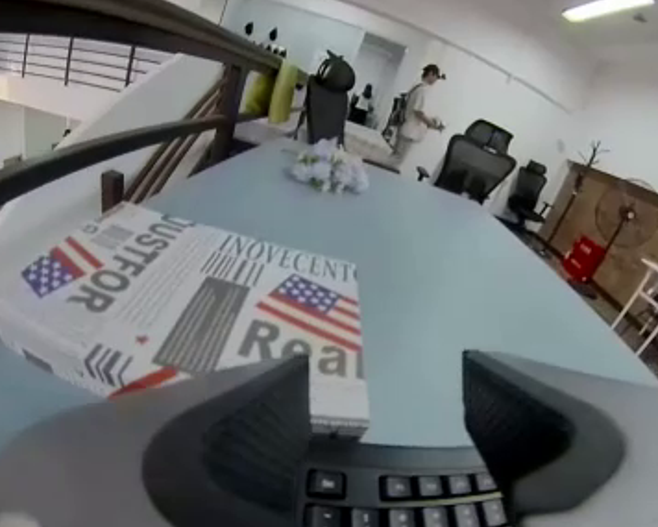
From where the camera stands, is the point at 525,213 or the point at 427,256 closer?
the point at 427,256

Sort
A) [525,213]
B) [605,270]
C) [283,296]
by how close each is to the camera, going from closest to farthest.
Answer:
[283,296]
[605,270]
[525,213]

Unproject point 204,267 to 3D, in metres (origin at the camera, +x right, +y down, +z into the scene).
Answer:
(-0.104, 0.005, 0.231)

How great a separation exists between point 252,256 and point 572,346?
1.436 ft

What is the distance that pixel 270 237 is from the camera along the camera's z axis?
0.360 m

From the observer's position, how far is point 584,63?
7.522 ft

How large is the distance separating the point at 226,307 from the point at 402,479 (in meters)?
0.158

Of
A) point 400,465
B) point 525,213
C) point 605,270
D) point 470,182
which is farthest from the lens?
point 525,213

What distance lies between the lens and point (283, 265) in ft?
0.857

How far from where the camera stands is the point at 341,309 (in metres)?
0.231

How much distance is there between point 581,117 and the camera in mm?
2641

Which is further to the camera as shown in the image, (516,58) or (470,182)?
(516,58)

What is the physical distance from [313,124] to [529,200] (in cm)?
362.0

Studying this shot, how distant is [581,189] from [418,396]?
13.959 feet

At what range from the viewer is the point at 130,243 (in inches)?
8.76

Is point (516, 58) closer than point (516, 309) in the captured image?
No

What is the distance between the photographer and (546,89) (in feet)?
8.632

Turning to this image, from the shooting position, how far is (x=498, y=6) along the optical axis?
7.288 feet

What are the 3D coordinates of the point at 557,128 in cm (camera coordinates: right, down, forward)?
(326.5, -191.6, 286.5)

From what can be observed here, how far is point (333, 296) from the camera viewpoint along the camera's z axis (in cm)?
24.2

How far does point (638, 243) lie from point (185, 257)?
12.452ft

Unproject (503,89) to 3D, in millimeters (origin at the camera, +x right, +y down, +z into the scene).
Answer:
(2292, -2334, 2801)

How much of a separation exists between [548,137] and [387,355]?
4510 millimetres
